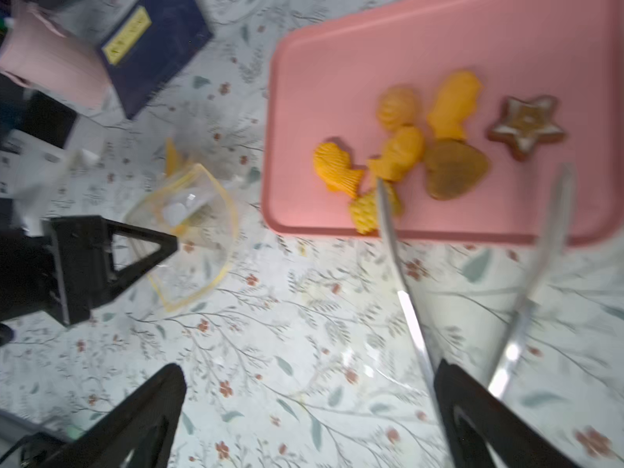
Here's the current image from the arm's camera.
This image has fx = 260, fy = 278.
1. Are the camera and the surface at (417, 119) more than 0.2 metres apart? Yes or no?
Yes.
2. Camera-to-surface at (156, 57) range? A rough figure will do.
Approx. 0.37 metres.
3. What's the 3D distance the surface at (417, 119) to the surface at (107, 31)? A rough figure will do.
Approx. 0.53 metres.
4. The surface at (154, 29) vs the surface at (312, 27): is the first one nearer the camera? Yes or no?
No.
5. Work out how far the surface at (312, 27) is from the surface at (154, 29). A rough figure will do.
Approx. 0.25 metres.
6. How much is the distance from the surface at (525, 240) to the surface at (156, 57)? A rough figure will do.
Approx. 0.49 metres.
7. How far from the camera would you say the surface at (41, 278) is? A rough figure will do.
Approx. 0.17 metres.
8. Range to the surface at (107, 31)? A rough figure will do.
Approx. 0.44 metres.
